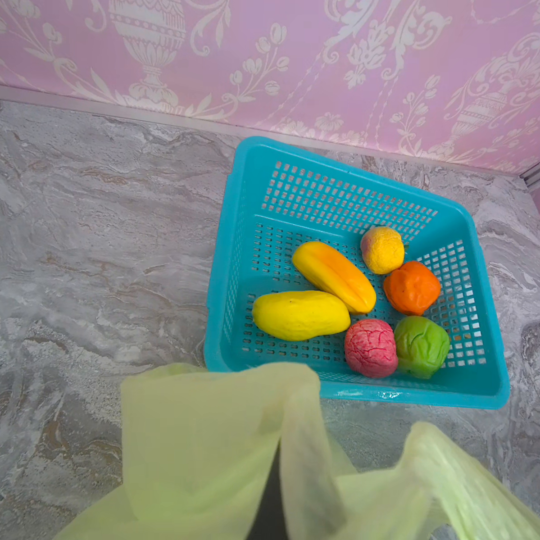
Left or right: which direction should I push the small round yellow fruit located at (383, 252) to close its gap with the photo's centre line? left
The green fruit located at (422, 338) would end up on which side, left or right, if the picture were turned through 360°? right
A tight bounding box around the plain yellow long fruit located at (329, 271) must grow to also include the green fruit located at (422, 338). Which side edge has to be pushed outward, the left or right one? right
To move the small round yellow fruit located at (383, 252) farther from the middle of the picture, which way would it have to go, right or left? right
